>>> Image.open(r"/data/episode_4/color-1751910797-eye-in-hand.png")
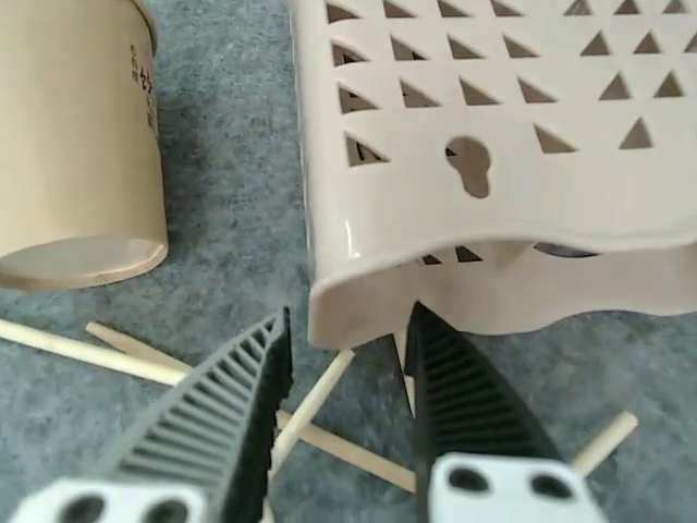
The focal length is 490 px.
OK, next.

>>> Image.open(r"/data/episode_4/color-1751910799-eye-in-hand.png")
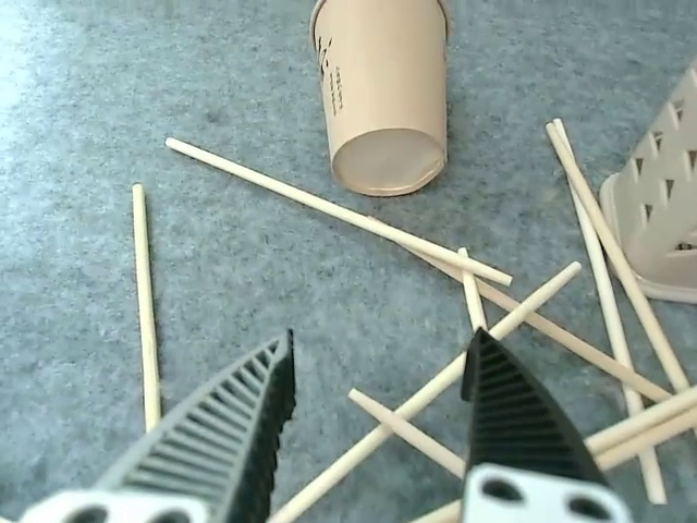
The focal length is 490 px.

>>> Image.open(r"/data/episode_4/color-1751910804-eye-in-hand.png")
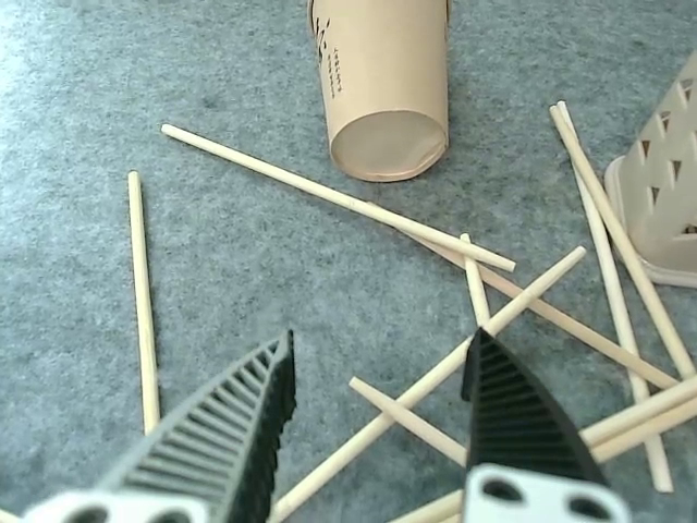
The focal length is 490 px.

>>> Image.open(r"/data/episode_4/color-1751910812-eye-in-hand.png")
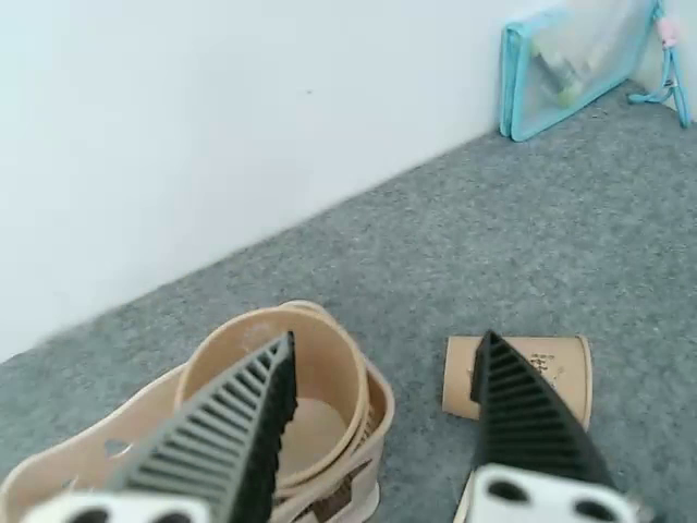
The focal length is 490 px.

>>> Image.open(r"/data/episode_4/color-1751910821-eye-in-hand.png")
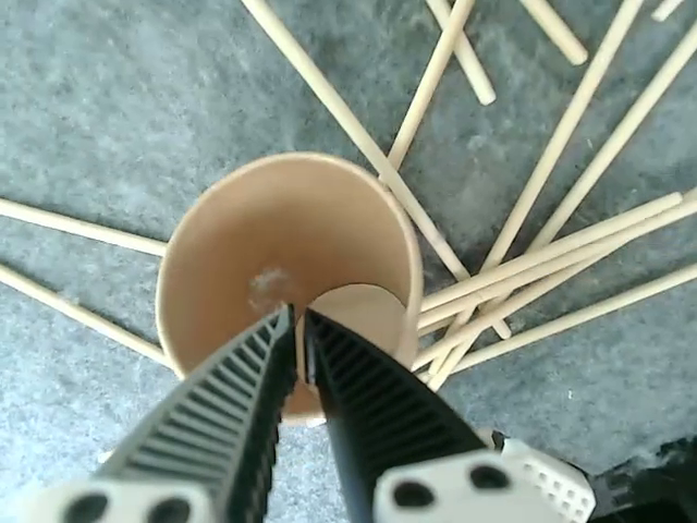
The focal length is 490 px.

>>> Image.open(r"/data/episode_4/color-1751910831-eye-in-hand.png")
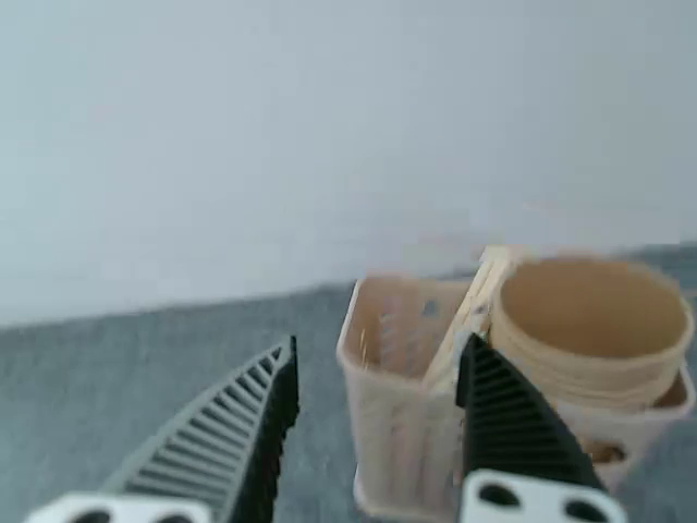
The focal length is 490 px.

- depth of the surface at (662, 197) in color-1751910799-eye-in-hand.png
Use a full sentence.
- The camera is separated from the surface at (662, 197) in color-1751910799-eye-in-hand.png by 174 millimetres.
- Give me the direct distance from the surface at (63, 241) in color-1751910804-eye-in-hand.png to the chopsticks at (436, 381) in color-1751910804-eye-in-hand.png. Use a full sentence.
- The real-world distance between the surface at (63, 241) in color-1751910804-eye-in-hand.png and the chopsticks at (436, 381) in color-1751910804-eye-in-hand.png is approximately 151 millimetres.
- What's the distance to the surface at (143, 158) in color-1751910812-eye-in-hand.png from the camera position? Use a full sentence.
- The surface at (143, 158) in color-1751910812-eye-in-hand.png is at a depth of 375 millimetres.
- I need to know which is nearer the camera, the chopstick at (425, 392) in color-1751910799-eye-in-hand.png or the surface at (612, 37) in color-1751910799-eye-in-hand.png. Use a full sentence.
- The chopstick at (425, 392) in color-1751910799-eye-in-hand.png and the surface at (612, 37) in color-1751910799-eye-in-hand.png differ in depth, and the closer of them is the chopstick at (425, 392) in color-1751910799-eye-in-hand.png.
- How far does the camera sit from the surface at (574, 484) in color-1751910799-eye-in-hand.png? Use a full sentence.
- The camera is separated from the surface at (574, 484) in color-1751910799-eye-in-hand.png by 77 millimetres.
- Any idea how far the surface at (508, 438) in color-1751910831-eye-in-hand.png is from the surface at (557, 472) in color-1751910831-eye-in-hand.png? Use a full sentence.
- A straight line from the surface at (508, 438) in color-1751910831-eye-in-hand.png to the surface at (557, 472) in color-1751910831-eye-in-hand.png would be 10 millimetres long.
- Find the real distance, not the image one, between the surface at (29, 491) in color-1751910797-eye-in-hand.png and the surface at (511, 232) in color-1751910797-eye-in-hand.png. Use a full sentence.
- The surface at (511, 232) in color-1751910797-eye-in-hand.png lies at a distance from the surface at (29, 491) in color-1751910797-eye-in-hand.png of about 157 millimetres.
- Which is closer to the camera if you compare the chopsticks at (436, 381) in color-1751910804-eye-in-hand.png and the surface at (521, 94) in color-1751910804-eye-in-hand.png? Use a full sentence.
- Of the two, the chopsticks at (436, 381) in color-1751910804-eye-in-hand.png and the surface at (521, 94) in color-1751910804-eye-in-hand.png, the one nearest the camera is the chopsticks at (436, 381) in color-1751910804-eye-in-hand.png.
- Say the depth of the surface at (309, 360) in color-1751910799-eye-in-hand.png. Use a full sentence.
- The surface at (309, 360) in color-1751910799-eye-in-hand.png has a depth from the camera of 182 millimetres.
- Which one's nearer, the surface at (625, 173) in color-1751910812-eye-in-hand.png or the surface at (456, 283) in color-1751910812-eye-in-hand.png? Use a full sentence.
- Of the two, the surface at (625, 173) in color-1751910812-eye-in-hand.png and the surface at (456, 283) in color-1751910812-eye-in-hand.png, the one nearest the camera is the surface at (456, 283) in color-1751910812-eye-in-hand.png.
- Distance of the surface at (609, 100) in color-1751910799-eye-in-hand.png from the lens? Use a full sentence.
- The distance between the lens and the surface at (609, 100) in color-1751910799-eye-in-hand.png is 237 millimetres.
